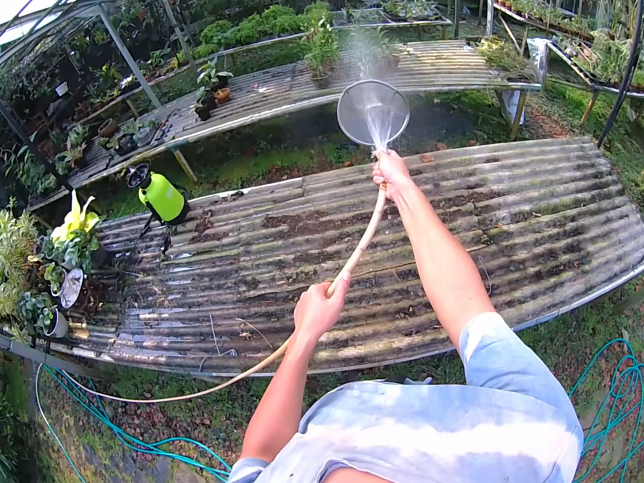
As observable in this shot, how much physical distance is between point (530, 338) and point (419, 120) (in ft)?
5.94

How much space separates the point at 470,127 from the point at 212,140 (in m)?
2.42

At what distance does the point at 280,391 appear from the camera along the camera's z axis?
1.345 feet

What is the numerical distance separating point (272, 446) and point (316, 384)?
1.10m

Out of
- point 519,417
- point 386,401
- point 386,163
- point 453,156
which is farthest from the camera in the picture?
point 453,156

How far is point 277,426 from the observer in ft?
1.23

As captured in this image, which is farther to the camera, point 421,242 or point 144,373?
point 144,373

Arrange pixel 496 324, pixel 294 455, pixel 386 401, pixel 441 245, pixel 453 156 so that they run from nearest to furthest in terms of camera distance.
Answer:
pixel 294 455, pixel 496 324, pixel 386 401, pixel 441 245, pixel 453 156

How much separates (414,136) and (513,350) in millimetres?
2082

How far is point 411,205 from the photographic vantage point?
1.642ft

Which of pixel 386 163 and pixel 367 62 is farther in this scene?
pixel 367 62

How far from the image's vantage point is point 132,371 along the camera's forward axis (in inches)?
55.50

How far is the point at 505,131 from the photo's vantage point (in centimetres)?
197.3

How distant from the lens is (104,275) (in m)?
1.29

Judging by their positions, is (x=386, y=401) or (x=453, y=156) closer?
(x=386, y=401)

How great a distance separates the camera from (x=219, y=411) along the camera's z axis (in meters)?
1.30

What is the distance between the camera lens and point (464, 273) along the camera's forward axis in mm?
388

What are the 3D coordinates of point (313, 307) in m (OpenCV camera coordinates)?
(-0.015, 0.115, 0.481)

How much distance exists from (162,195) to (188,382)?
1100 mm

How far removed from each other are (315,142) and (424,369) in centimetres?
184.3

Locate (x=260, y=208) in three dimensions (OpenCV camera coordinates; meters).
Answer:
(-0.305, -0.163, 1.363)

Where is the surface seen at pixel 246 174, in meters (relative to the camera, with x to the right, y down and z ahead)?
(-0.622, -0.552, 2.213)

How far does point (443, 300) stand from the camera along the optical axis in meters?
0.39
